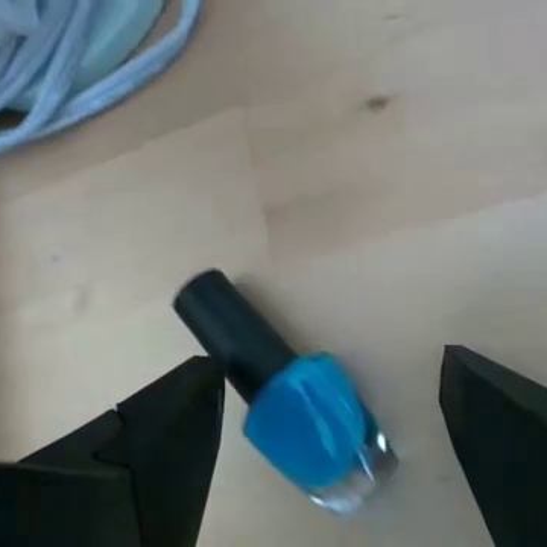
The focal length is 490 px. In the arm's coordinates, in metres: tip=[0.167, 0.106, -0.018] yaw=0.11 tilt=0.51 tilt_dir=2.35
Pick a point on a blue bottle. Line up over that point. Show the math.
Blue bottle: pixel (307, 426)
Spot straight below the gripper: (333, 364)
Gap right in the image ≈ -0.001 m
Gap up in the image ≈ -0.010 m
Image right, in the arm's axes = (cos(yaw), sin(yaw)) = (cos(0.11), sin(0.11)) = (0.994, 0.110)
Image up, in the arm's axes = (-sin(yaw), cos(yaw)) = (-0.110, 0.994)
Move = gap right * image right + gap up * image up = -0.001 * (0.994, 0.110) + (-0.010) * (-0.110, 0.994) = (0.000, -0.010) m
New position = tip + move = (0.167, 0.106) + (0.000, -0.010) = (0.167, 0.096) m
Distance to move = sqrt(0.000^2 + (-0.010)^2) = 0.010 m
Already lined up (within 0.02 m)? 0.010 < 0.02, so yes
